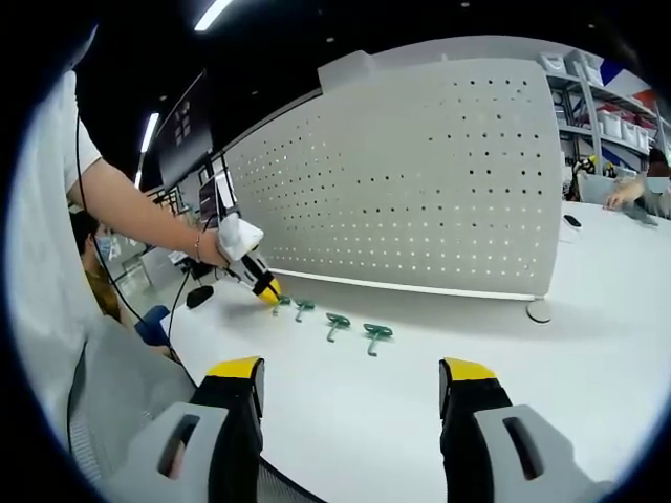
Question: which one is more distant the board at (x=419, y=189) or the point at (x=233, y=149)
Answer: the point at (x=233, y=149)

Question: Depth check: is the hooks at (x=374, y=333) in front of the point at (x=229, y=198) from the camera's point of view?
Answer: yes

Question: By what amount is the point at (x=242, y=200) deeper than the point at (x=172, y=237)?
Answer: 23.2 centimeters

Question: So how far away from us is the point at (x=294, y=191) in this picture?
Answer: 43.4 centimeters

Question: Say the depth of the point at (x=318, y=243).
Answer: 46.6 centimeters

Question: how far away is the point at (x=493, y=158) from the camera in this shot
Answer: 22.7 centimeters

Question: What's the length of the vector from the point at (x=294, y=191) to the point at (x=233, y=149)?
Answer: 24.8 centimeters

